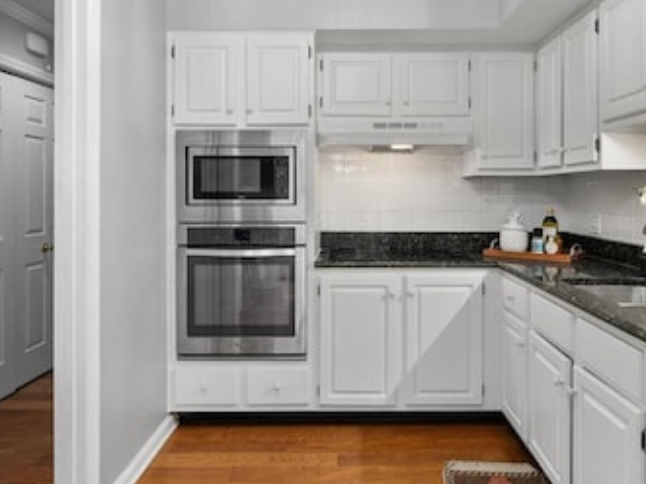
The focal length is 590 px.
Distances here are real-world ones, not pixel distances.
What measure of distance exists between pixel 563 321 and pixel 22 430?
2.89 meters

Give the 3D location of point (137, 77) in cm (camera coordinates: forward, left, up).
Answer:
(276, 86, 77)

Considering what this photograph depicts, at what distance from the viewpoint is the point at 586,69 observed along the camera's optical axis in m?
2.72

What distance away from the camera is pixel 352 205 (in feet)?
12.5

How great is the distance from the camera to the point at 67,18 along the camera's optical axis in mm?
2219

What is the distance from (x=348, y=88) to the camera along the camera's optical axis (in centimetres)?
345

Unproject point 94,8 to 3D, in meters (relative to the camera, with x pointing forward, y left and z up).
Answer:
(2.26, 0.87, 0.90)

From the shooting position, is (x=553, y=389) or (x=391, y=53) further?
(x=391, y=53)

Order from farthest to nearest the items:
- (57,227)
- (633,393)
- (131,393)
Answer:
(131,393) > (57,227) > (633,393)

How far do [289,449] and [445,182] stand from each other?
188cm

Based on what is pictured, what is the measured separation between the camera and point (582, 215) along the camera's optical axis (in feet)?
11.5

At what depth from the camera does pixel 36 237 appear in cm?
410

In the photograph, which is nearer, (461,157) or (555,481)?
(555,481)

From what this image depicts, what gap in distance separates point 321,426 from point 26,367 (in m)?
2.10

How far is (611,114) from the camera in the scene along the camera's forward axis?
2453 mm

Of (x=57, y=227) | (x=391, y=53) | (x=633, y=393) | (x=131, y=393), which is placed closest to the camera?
(x=633, y=393)

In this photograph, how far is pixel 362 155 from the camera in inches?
149

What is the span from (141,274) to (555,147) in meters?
2.23

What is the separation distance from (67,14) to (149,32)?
0.72 meters

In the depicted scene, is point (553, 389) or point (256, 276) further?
point (256, 276)

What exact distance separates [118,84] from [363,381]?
1.96 metres

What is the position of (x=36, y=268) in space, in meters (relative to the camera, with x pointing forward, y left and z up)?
(4.12, 1.94, -0.17)

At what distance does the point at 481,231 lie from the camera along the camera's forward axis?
12.4 feet
